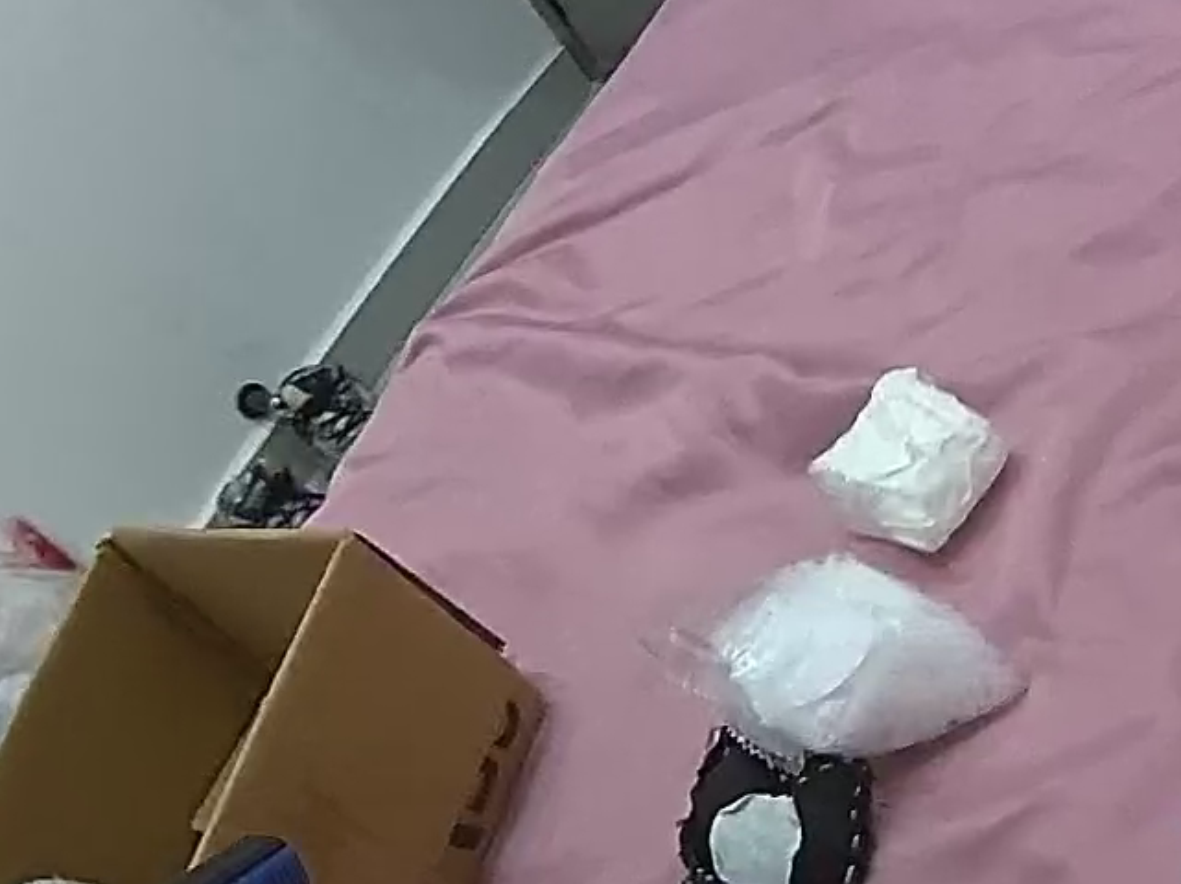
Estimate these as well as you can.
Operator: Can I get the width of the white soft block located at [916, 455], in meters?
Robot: ~0.041 m
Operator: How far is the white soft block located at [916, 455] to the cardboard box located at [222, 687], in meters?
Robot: ~0.286 m
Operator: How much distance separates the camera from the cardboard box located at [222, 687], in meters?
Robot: ~0.491 m
